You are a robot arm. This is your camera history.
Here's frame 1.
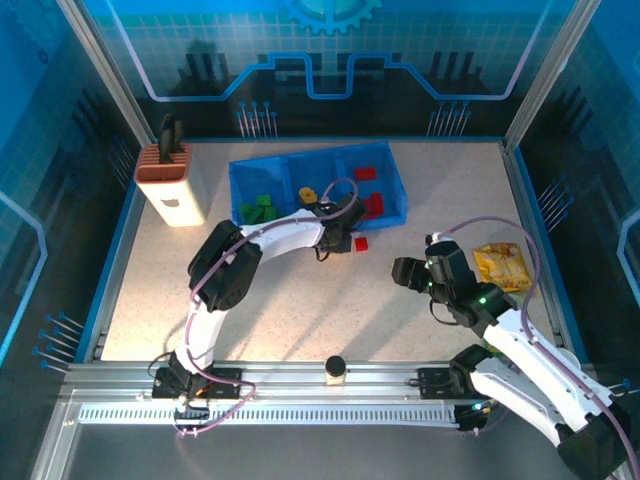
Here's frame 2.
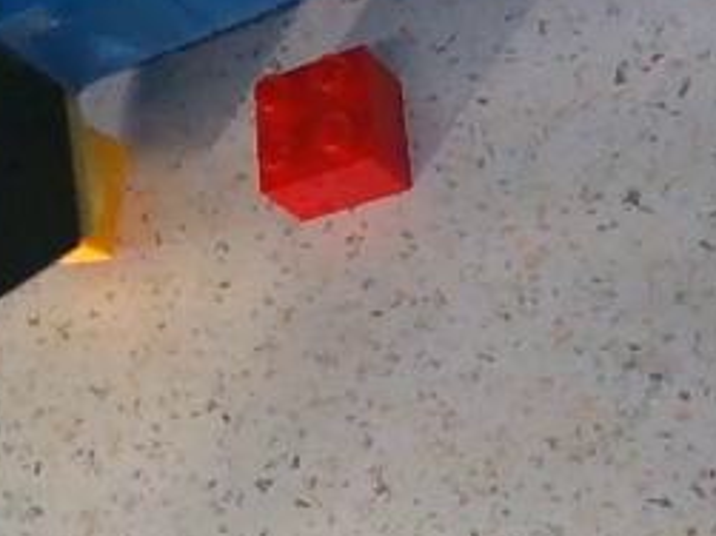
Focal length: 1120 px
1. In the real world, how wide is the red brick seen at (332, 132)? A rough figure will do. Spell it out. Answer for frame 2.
four centimetres
